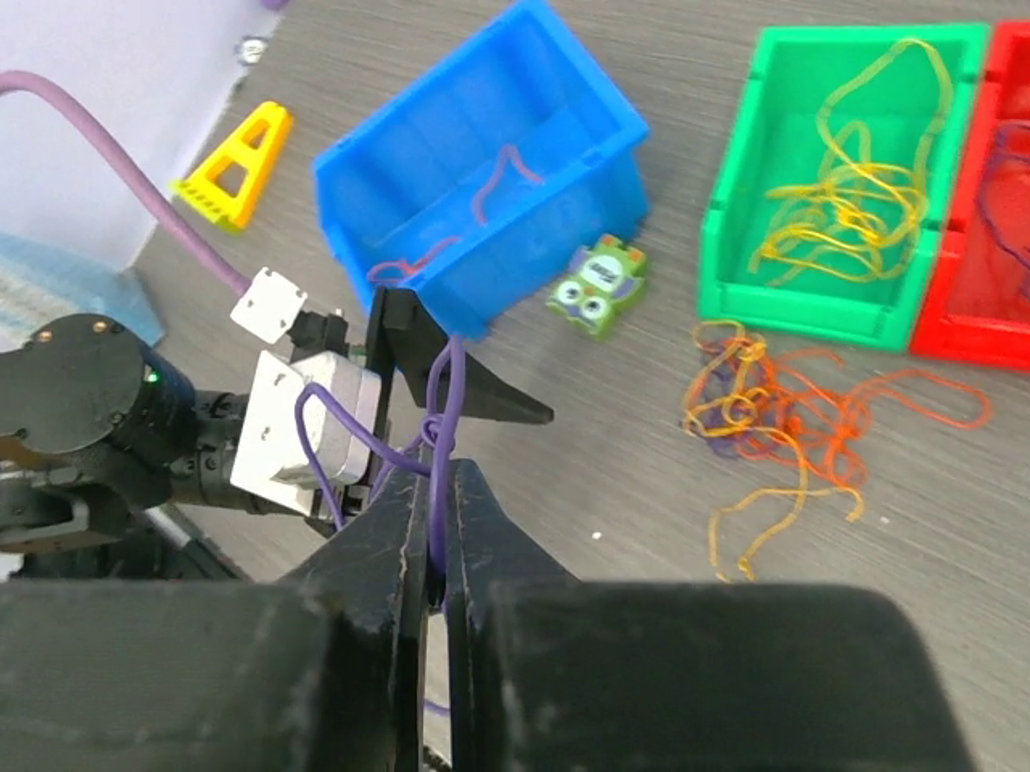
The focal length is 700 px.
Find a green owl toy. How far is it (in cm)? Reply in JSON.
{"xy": [597, 290], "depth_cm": 50.5}
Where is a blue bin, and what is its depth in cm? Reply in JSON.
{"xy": [517, 100], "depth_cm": 55.0}
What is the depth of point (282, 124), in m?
0.699
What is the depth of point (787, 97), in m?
0.471
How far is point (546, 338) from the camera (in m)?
0.533
